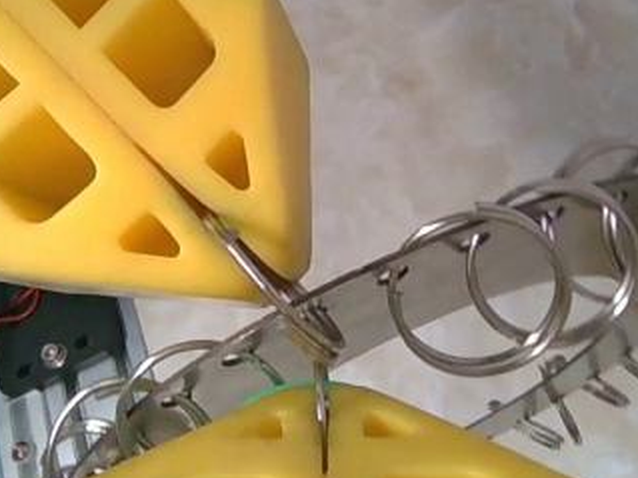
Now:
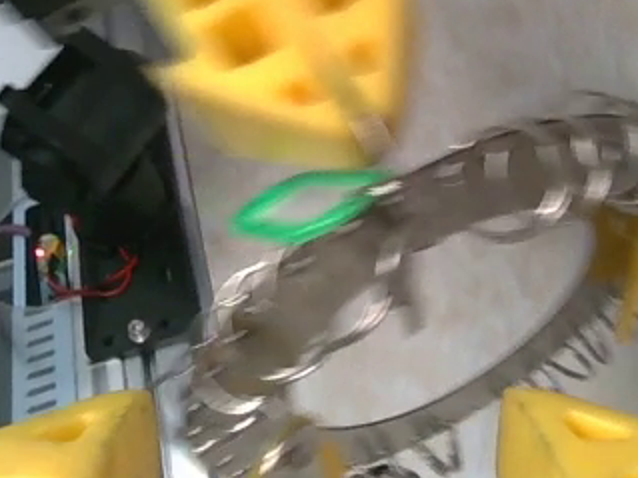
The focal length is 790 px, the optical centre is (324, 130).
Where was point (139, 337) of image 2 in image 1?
[55, 361]
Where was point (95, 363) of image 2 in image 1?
[12, 398]
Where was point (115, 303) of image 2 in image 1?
[25, 327]
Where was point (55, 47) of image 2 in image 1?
out of view
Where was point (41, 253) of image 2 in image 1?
out of view
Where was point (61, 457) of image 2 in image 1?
on the gripper
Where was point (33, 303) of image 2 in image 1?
out of view
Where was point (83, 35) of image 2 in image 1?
out of view
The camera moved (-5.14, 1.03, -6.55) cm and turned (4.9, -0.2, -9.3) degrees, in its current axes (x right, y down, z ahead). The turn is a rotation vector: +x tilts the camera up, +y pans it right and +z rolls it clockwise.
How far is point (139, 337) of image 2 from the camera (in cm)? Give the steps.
Same point in image 1: (55, 361)
Lens distortion: small
Corrected for the turn = (55, 361) rotated by (-4.9, 0.2, 9.3) degrees = (11, 388)
Parallax in x = 11 − 139 = -128 px
Pixels from centre = 11 − 324 = -313 px
Depth = (focal length × move right − pixels from centre × move ahead) / parallax = (790 × (-5.14) − (-313) × (-6.55)) / (-128) = (-4060.6 − 2050.15) / (-128) = -6110.75 / (-128) = 47.7 cm
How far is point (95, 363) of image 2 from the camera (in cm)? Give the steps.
Same point in image 1: (12, 398)
Lens distortion: small
Corrected for the turn = (12, 398) rotated by (-4.9, 0.2, 9.3) degrees = (-40, 419)
Parallax in x = -40 − 95 = -135 px
Pixels from centre = -40 − 324 = -364 px
Depth = (focal length × move right − pixels from centre × move ahead) / parallax = (790 × (-5.14) − (-364) × (-6.55)) / (-135) = (-4060.6 − 2384.2) / (-135) = -6444.8 / (-135) = 47.7 cm
